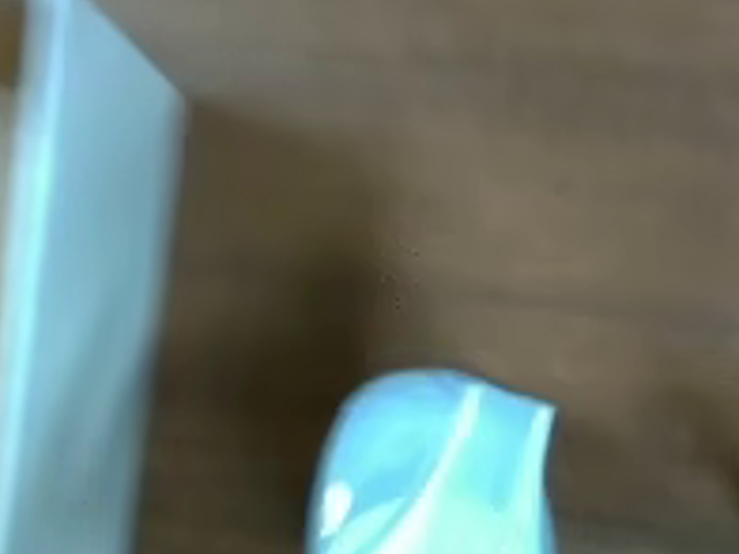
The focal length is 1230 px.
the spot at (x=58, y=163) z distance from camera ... 23.8 cm
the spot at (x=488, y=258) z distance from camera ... 32.8 cm
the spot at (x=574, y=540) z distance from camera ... 32.1 cm
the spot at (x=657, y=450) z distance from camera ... 32.2 cm
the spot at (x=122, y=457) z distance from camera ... 30.9 cm
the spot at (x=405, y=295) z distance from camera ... 32.9 cm
